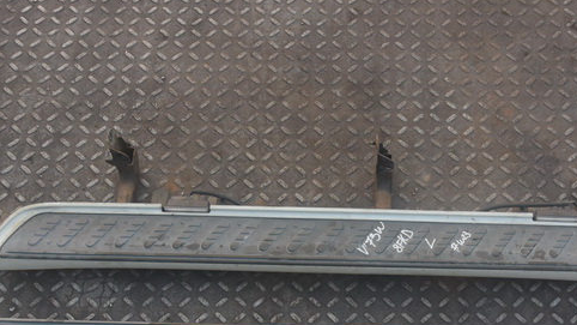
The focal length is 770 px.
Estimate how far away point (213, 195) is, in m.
1.748
